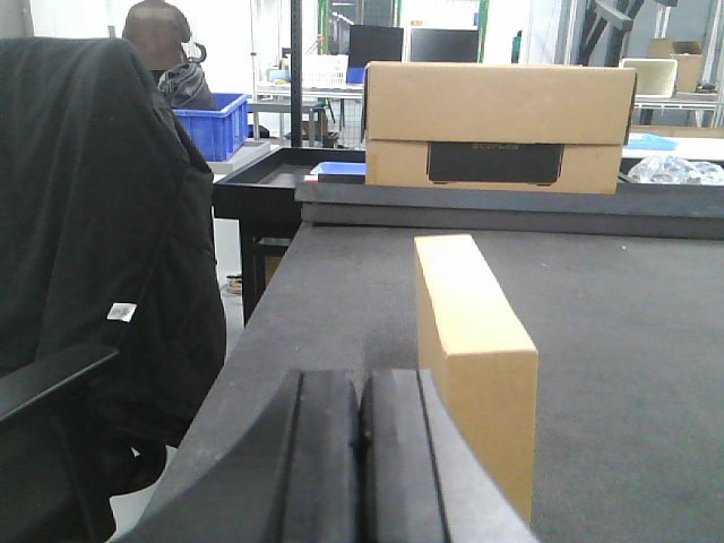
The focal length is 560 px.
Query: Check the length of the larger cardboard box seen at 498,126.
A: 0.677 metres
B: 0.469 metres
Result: B
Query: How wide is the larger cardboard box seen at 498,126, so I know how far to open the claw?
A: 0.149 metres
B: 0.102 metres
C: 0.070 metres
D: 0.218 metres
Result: D
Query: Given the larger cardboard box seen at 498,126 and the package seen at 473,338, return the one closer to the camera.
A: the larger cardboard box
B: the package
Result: B
